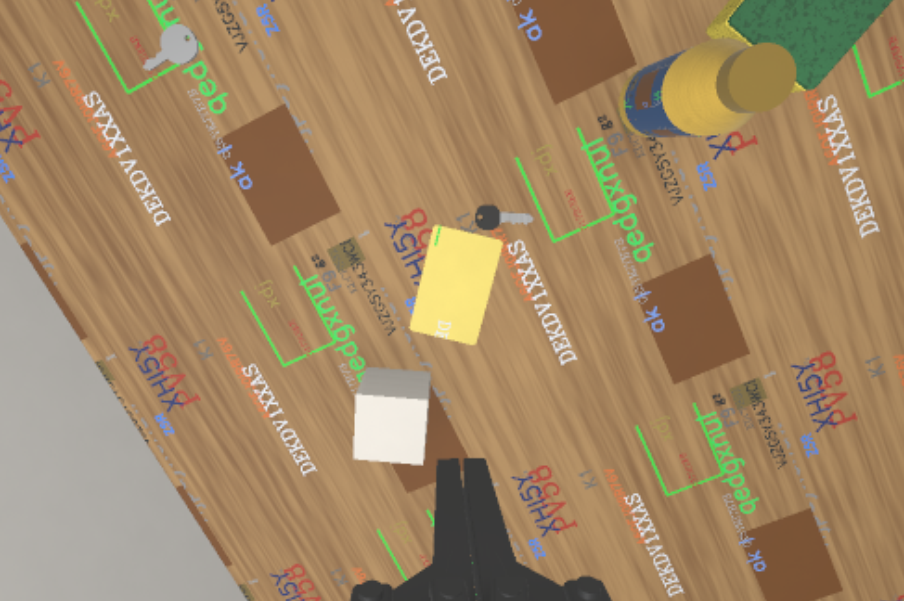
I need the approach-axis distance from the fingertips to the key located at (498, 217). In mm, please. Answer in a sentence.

Only counting the approach direction, the key located at (498, 217) is forward of the fingertip plane by 279 millimeters.

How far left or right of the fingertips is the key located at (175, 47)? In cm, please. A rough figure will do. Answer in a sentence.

The horizontal offset in the image from the tool tip to the key located at (175, 47) is 19 centimeters to the left.

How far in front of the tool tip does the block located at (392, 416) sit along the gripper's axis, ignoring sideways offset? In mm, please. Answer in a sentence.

Moving straight along its axis, the tool tip reaches the level of the block located at (392, 416) after 235 millimeters.

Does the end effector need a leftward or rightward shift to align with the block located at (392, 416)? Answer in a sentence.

In this image, the block located at (392, 416) sits on the gripper's left.

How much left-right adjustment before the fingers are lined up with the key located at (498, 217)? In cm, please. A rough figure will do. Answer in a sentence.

Taken left-right from the claw, the key located at (498, 217) is located 5 centimeters to the right.

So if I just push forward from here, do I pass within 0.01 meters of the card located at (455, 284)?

no

